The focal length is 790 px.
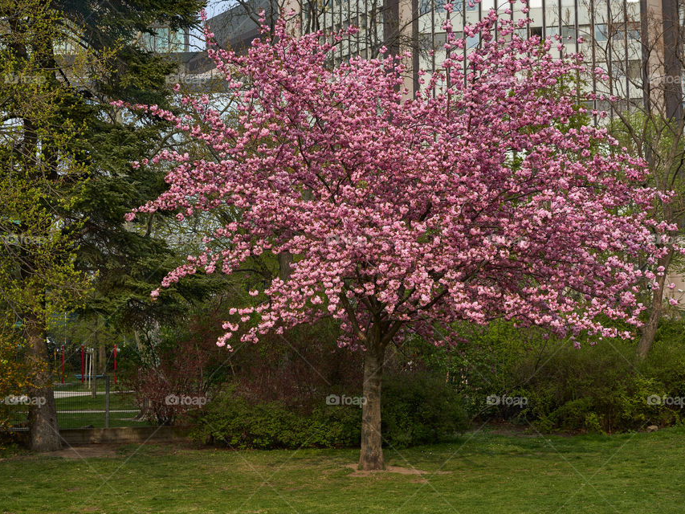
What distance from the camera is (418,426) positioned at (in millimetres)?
17511

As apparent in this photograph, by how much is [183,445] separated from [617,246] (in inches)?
443

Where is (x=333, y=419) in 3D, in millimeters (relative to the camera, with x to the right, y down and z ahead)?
(-197, 3613, 17593)

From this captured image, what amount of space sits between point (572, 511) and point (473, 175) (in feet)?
16.6

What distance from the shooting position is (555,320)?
1232 cm

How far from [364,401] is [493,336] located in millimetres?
7782

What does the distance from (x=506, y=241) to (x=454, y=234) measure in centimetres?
80

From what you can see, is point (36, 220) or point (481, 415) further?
point (481, 415)

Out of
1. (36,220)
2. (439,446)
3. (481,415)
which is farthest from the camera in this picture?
(481,415)

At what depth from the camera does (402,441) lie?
17.2 meters

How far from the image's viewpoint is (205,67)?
3071cm

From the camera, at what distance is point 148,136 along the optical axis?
62.3 ft

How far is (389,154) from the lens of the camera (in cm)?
1276

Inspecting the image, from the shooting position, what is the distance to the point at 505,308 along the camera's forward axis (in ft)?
40.4

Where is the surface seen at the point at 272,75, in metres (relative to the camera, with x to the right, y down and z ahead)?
(-1.18, -3.05, 13.31)

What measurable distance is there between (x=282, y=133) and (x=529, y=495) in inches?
285

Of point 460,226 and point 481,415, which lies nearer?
point 460,226

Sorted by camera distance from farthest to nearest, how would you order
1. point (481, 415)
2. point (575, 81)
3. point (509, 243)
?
point (575, 81) → point (481, 415) → point (509, 243)

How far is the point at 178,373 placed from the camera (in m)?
18.7

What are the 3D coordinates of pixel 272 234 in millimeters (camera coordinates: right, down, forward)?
(-1224, -387, 13858)

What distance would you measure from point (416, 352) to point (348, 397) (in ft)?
9.60

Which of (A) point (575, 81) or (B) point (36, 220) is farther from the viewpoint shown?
(A) point (575, 81)

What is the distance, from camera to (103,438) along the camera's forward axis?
19.2 meters
